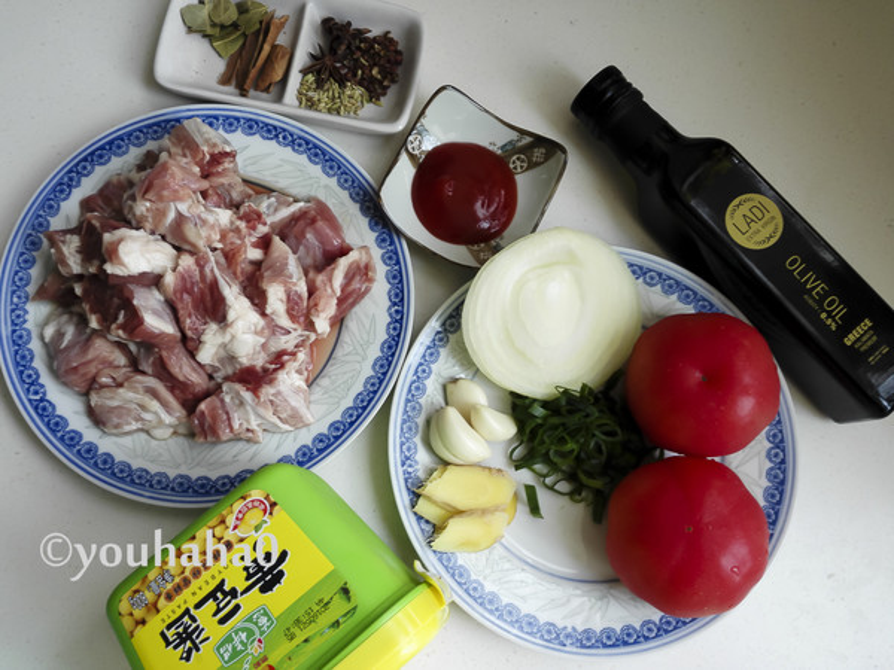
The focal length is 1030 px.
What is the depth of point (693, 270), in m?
0.549
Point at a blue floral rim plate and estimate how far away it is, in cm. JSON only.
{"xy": [562, 544], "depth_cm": 51.5}
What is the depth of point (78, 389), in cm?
50.6
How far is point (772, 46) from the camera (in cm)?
58.6
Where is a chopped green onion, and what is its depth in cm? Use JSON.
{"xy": [580, 442], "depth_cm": 50.4}
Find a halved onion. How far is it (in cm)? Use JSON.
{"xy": [552, 313], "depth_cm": 50.6}
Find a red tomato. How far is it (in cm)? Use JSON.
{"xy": [687, 536], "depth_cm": 46.1}
